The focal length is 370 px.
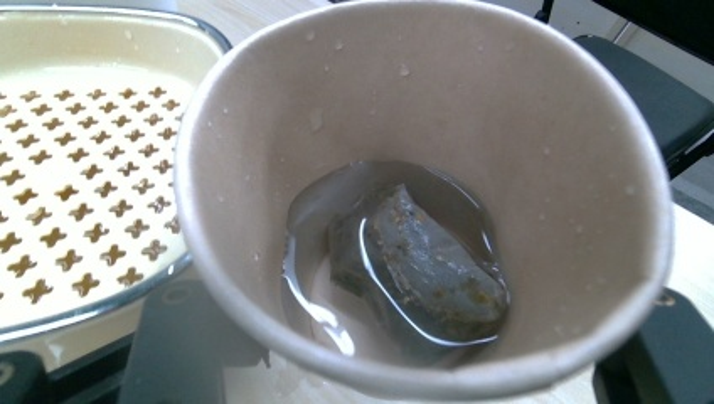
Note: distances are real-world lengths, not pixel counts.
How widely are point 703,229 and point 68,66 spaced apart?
437 millimetres

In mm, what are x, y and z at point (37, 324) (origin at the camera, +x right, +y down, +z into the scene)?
(-75, 29, 86)

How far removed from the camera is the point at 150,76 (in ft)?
0.565

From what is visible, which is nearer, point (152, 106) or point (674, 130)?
point (152, 106)

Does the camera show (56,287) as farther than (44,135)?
No

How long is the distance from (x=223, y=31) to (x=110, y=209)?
1.048 feet

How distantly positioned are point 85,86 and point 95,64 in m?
0.012

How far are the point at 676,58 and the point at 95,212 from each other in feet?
4.641

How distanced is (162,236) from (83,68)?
104mm

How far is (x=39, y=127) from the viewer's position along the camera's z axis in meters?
0.148

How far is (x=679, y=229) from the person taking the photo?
28.7 centimetres

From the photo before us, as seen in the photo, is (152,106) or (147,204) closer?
(147,204)

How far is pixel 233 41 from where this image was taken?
1.238ft

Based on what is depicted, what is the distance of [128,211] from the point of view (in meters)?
0.130

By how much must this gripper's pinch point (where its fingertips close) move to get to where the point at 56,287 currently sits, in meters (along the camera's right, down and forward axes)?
(-0.101, 0.020, -0.001)

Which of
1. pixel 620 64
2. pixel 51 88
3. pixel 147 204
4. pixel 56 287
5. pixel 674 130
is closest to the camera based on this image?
pixel 56 287

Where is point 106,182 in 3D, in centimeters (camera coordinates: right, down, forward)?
(-9.3, -0.7, 13.6)

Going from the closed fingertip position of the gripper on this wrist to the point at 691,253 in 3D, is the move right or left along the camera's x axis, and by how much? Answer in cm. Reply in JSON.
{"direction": "right", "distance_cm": 24.5}

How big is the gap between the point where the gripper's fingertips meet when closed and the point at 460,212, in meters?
0.027

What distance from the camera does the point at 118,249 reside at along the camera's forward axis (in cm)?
12.2

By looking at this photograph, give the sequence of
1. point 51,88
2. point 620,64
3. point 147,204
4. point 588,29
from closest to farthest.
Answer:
point 147,204 → point 51,88 → point 620,64 → point 588,29

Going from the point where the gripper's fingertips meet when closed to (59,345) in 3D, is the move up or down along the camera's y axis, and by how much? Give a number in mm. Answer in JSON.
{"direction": "down", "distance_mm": 29}

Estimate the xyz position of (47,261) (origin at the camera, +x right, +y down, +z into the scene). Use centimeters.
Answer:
(-9.9, 1.9, 11.6)

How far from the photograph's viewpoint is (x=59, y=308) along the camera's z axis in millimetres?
108

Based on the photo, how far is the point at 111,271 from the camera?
0.117 m

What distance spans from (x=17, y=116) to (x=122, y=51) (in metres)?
0.050

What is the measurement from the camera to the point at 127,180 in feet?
0.452
